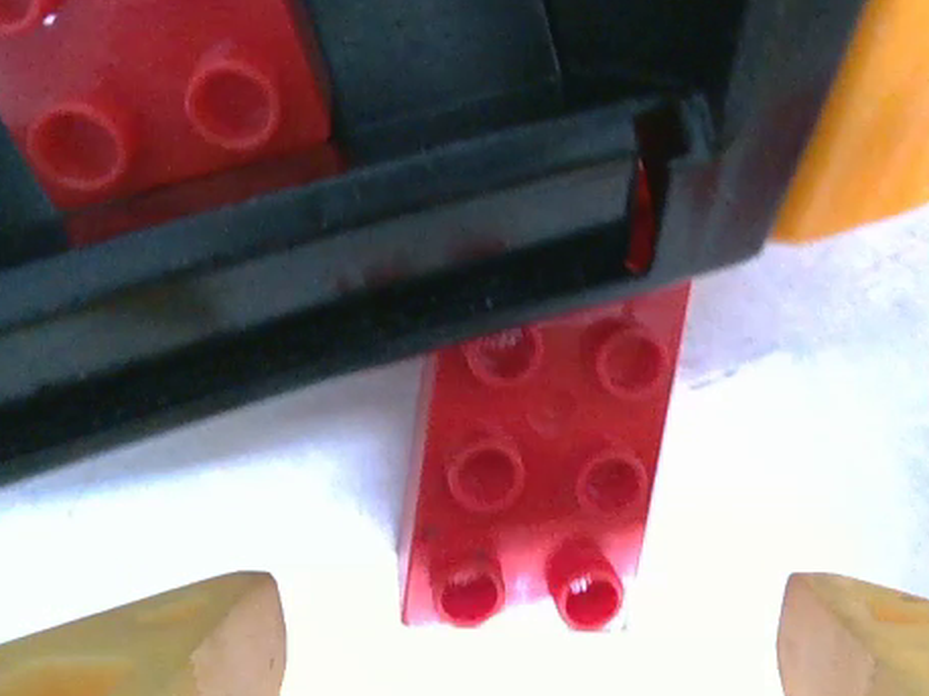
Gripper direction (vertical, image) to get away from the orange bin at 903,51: down.
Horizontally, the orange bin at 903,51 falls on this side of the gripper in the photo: right
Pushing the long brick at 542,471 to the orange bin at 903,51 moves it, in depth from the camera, closer
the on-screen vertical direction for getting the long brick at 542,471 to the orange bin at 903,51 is up
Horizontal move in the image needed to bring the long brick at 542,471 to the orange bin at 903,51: right.
